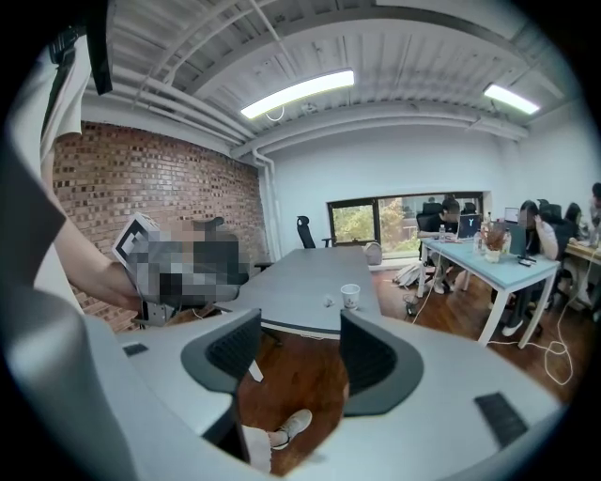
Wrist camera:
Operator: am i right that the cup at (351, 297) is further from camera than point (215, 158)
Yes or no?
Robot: No
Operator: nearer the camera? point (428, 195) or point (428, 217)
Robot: Point (428, 217)
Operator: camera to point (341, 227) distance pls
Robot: 2.65 m
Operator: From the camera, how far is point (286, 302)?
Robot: 0.63 m
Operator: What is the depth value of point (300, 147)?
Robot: 2.40 m
